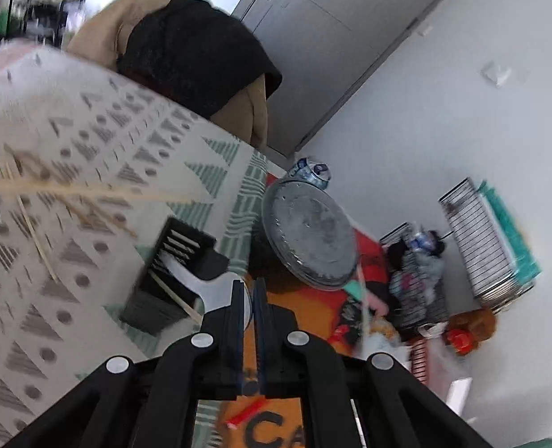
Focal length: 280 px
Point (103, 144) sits 0.335 metres from the camera.
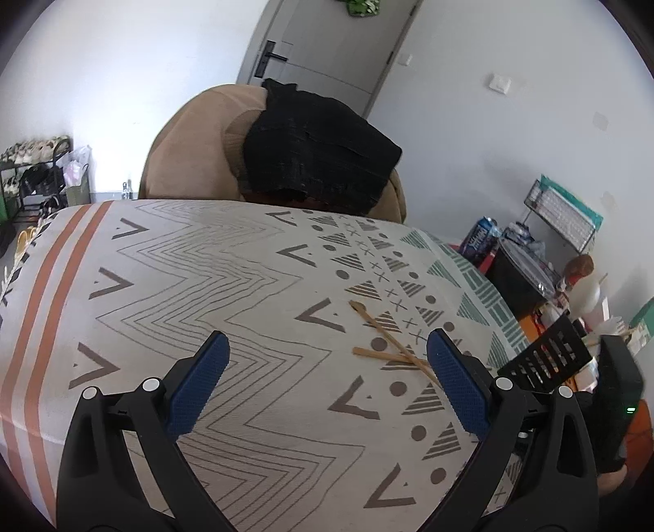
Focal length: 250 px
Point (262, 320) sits 0.201 metres from the camera.
